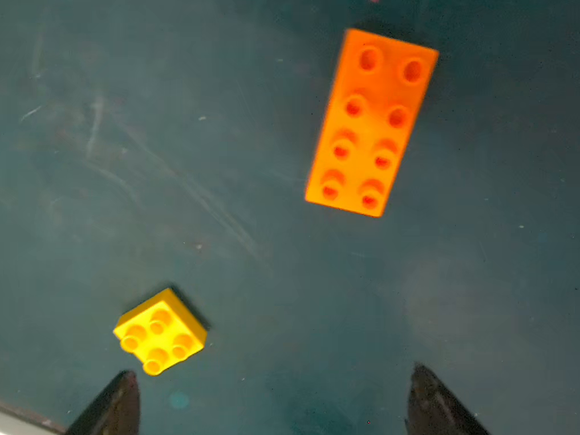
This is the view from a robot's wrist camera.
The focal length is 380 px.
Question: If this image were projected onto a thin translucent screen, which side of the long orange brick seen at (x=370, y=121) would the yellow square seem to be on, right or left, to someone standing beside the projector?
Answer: left

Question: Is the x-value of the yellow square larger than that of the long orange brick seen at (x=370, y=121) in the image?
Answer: no

